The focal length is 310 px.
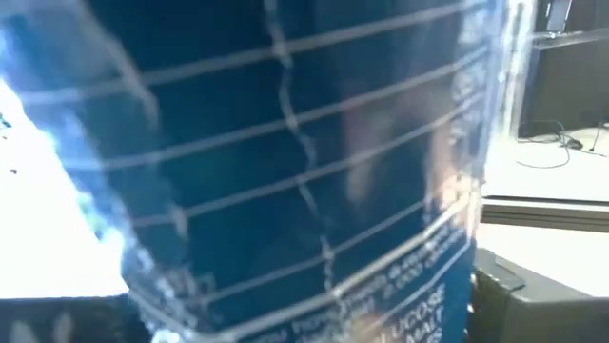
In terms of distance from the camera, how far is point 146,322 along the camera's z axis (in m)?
0.038

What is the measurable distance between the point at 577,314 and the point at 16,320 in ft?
0.236

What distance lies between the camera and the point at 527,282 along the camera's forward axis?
61 millimetres

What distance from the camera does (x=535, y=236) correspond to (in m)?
0.234

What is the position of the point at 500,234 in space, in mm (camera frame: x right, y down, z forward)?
(153, 48, 241)

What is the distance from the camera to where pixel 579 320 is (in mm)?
42

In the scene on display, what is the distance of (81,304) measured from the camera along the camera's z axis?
1.39 inches

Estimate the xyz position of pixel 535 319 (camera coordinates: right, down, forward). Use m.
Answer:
(0.037, 0.024, 0.049)

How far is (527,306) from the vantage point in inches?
2.01

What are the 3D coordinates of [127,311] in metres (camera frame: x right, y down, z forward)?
(-0.021, 0.016, 0.036)

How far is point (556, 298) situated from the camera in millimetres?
47

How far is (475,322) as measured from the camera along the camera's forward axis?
0.065m

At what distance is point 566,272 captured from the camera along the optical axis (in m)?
0.203
